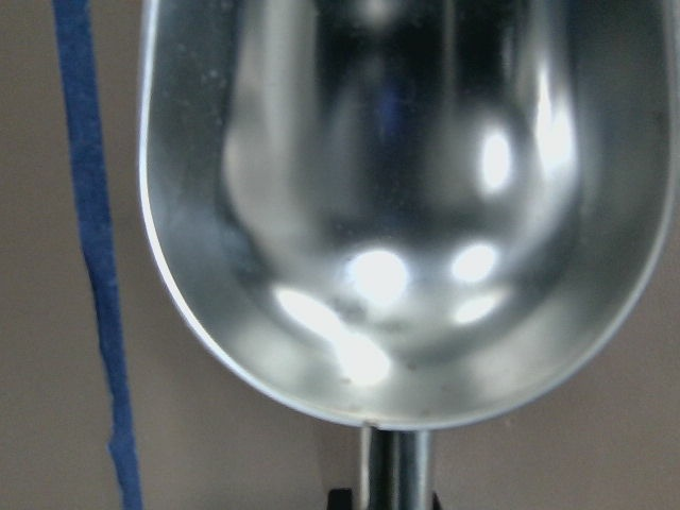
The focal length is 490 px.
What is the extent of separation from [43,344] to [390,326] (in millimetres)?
108

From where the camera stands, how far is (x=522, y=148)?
0.124 m

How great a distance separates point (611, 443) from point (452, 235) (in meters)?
0.088

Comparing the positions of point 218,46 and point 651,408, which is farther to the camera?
point 651,408

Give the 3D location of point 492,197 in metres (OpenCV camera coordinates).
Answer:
(0.039, -0.014, 0.125)

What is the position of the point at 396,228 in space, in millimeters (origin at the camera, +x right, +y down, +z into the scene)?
(14, -6, 127)

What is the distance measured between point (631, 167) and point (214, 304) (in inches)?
4.12

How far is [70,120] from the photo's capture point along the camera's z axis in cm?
13.3

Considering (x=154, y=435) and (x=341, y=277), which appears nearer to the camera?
(x=341, y=277)

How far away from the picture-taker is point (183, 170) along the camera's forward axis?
0.388 ft

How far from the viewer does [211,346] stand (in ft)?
0.353

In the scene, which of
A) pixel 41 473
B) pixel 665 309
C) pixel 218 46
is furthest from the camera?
pixel 41 473

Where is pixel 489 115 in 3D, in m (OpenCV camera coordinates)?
(0.037, -0.035, 0.124)

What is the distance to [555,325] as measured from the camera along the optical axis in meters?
0.116

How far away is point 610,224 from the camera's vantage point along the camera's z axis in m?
0.119

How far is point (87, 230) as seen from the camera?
0.462 ft

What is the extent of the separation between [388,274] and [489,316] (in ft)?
0.088

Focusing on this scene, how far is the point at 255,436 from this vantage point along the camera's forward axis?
0.156 metres

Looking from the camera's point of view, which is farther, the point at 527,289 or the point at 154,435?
the point at 154,435

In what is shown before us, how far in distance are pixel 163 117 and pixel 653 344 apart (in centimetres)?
14.8

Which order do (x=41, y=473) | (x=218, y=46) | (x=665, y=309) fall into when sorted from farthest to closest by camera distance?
(x=41, y=473) > (x=665, y=309) > (x=218, y=46)

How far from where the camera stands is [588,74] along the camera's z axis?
120 mm

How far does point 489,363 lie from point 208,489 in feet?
0.345
